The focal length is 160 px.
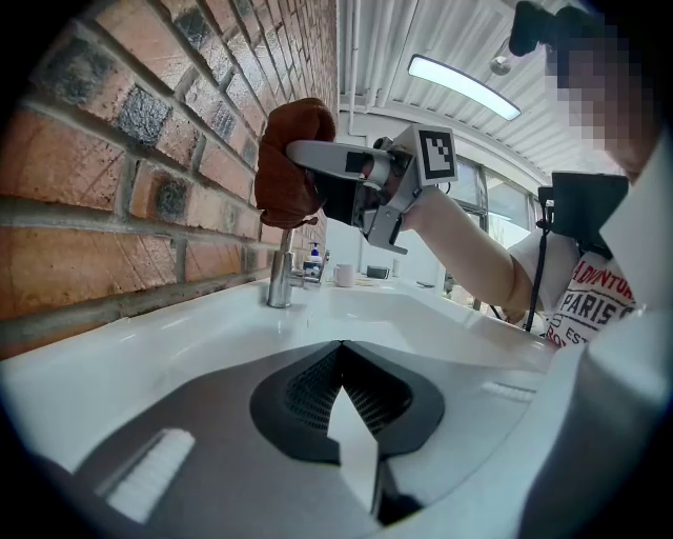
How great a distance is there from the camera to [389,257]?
1415 mm

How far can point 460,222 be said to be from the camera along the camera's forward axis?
0.529 feet

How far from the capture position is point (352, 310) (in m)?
0.541

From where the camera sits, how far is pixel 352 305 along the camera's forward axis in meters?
0.539

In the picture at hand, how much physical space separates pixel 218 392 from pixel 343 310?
0.519 metres

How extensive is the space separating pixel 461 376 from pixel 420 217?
0.183 metres

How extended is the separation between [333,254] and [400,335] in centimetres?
104.2

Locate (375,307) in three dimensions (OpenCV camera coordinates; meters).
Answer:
(0.139, 0.143, 0.550)

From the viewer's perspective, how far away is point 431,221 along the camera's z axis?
177 mm

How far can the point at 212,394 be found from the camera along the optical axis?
33 millimetres

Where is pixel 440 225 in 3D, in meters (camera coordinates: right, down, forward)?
(0.128, -0.052, 0.173)

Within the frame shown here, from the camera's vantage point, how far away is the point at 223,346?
136 millimetres

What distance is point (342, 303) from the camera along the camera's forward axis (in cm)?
53.0

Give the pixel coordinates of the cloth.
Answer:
[286,162]
